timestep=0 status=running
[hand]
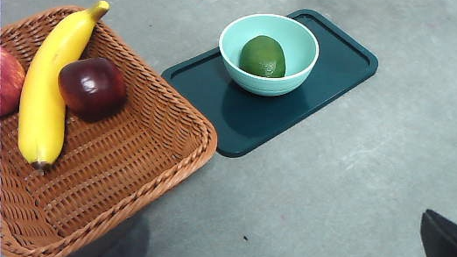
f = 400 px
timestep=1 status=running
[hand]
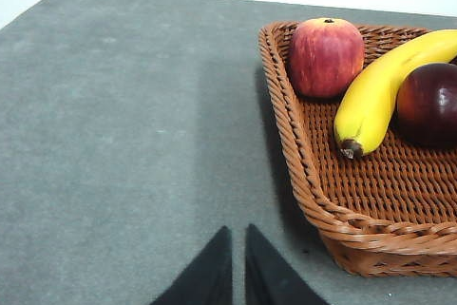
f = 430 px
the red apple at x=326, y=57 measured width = 2.6 in
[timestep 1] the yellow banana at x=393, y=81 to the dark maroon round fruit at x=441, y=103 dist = 1.9 in
